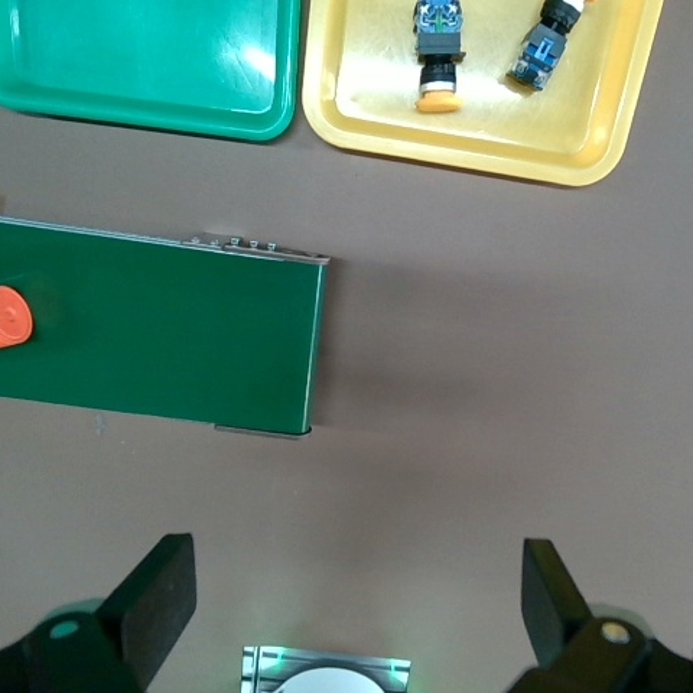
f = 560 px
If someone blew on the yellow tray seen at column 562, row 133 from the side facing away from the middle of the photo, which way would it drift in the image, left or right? left
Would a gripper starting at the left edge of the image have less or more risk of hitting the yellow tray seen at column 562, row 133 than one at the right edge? less
